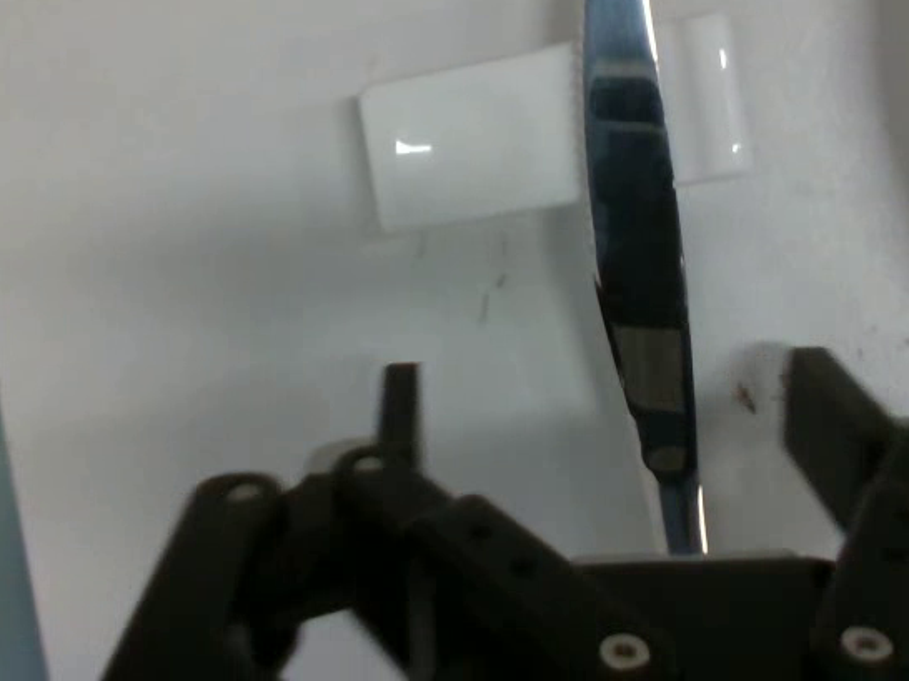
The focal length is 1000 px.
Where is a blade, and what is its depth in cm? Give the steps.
Position in the image: (641, 290)
Endpoints: (592, 223), (678, 215)
Size in the image = √((678 - 592)² + (223 - 215)²) = 86 px
True size ≈ 1.6 cm
Distance from the camera = focal length · true size / size in the image = 1000 · 1.6 / 86 = 18.6 cm
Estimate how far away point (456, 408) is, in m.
0.218
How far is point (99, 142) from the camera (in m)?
0.229
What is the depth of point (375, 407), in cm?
22.2
